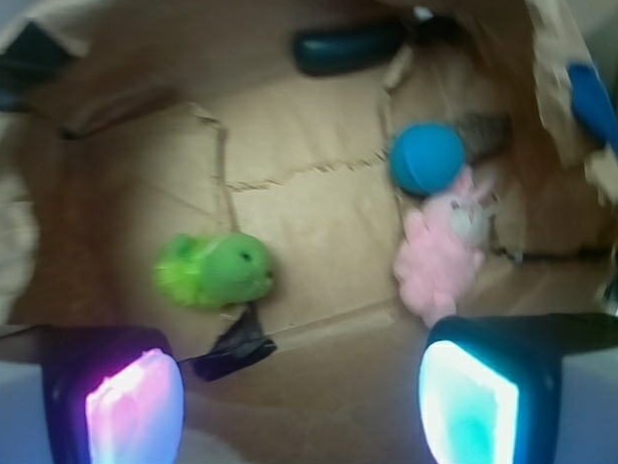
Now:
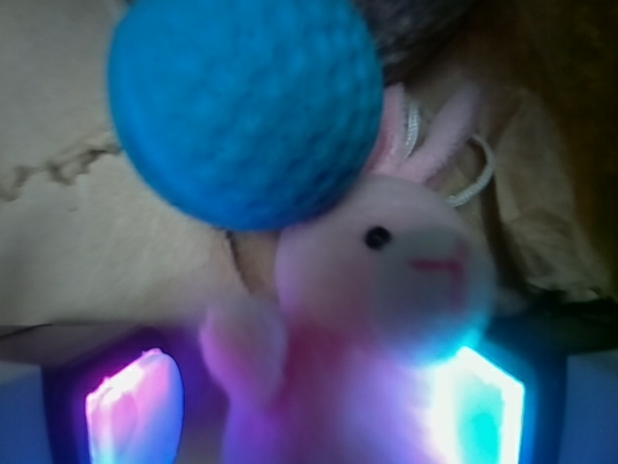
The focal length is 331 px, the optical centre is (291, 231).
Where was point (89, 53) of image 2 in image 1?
[366, 128]
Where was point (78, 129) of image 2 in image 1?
[357, 153]
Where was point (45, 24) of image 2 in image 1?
[353, 113]
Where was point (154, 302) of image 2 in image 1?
[367, 215]
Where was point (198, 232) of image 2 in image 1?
[387, 197]
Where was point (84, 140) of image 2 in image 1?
[359, 157]
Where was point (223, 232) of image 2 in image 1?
[395, 200]
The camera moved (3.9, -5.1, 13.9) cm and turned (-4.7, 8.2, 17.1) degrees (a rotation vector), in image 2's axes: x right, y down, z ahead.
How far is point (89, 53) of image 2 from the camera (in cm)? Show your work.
Same point in image 1: (366, 128)
Lens distortion: too large to triangulate
Depth by eye ≈ 6.9 cm
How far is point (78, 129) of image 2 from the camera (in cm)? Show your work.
Same point in image 1: (357, 153)
Lens distortion: too large to triangulate
Depth by eye ≈ 6.8 cm
